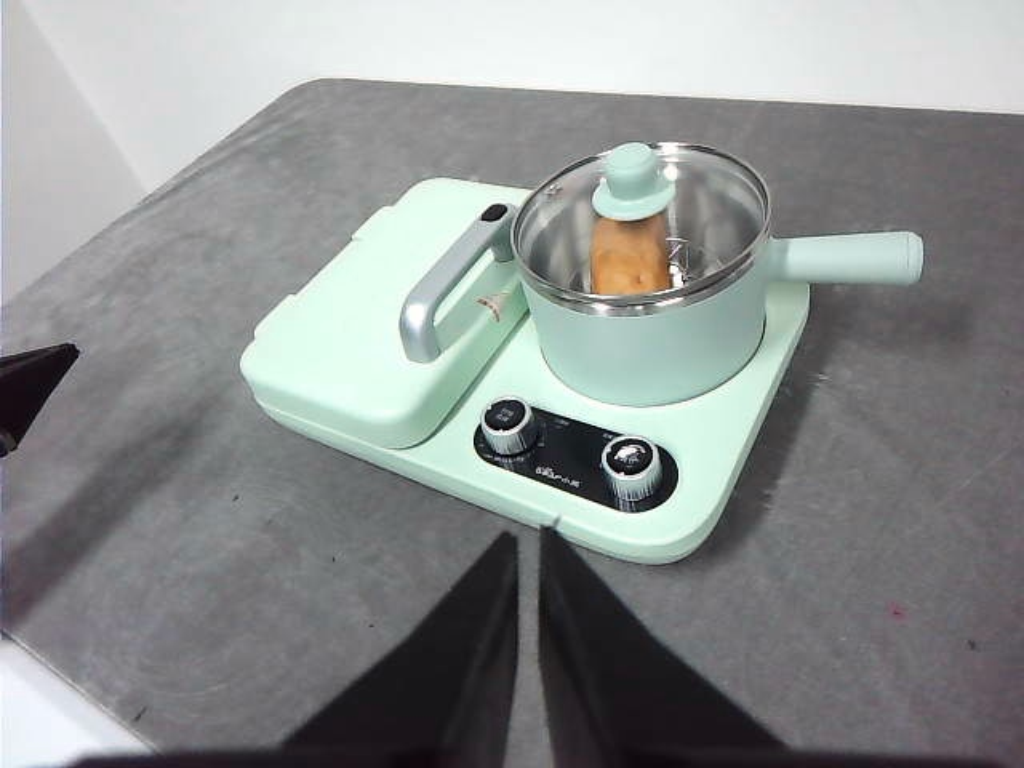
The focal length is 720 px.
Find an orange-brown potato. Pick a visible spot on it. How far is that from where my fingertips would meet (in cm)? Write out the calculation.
Where the fingertips would meet: pixel (530, 554), depth ≈ 12.3 cm
Orange-brown potato: pixel (628, 248), depth ≈ 43.2 cm
Forward = object depth − fingertip depth = 43.2 − 12.3 = 30.9 cm
Right of the fingertips ≈ 6.1 cm
Down from the fingertips ≈ -10.9 cm
Straight-line distance = √(forward² + right² + down²) = √(30.9² + 6.1² + (-10.9)²) = 33.3 cm
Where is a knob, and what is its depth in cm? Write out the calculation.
Position in the image: (631, 463)
Opposite edges: (632, 436), (632, 500)
Size in pixels = 500 − 436 = 64 px
Physical size ≈ 3.7 cm
Depth = focal length × physical size / size in pixels = 720 × 3.7 / 64 = 41.6 cm
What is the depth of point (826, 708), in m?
0.370
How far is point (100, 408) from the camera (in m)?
0.661
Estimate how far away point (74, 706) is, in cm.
46.0
